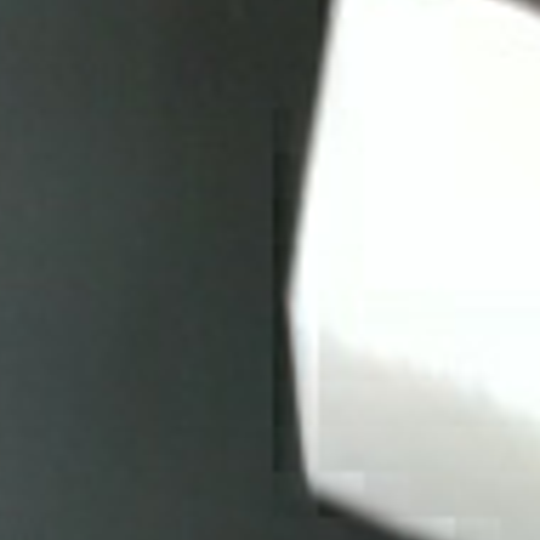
viewer distance to the surface at column 235, row 105 ... 110 millimeters
the surface at column 156, row 110 range from camera ... 111 millimeters
which nearer the surface at column 133, row 241 or the surface at column 525, row 150 ... The surface at column 525, row 150
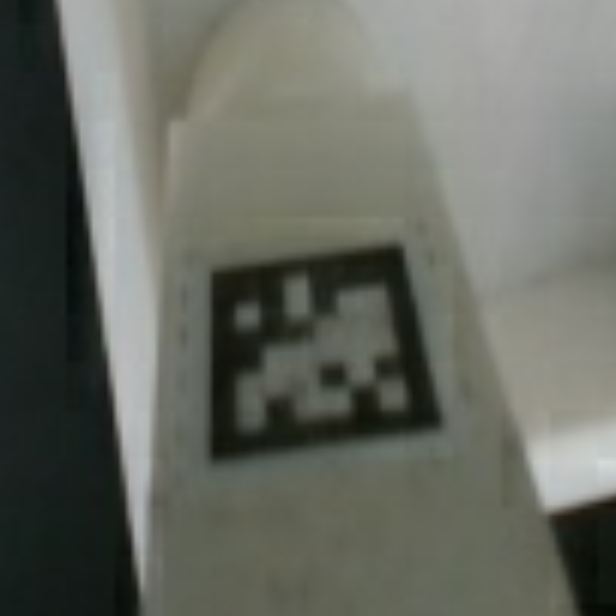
viewer distance to the surface at column 510, row 498 ... 75 millimeters
the surface at column 510, row 419 range from camera ... 81 millimeters
which nearer the surface at column 401, row 558 or the surface at column 498, row 105 ... The surface at column 401, row 558
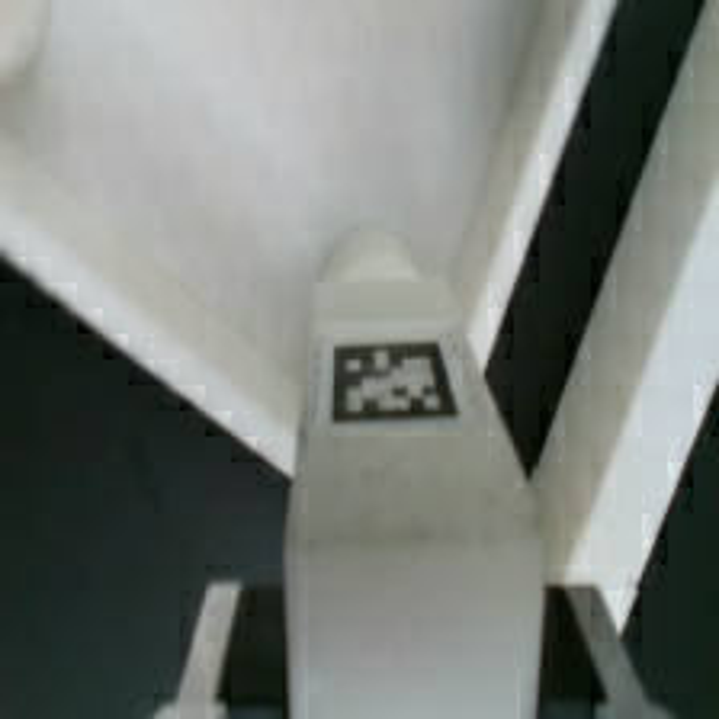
viewer distance to the surface at column 412, row 152 ... 146 millimeters
the surface at column 110, row 569 range from camera ... 160 millimeters
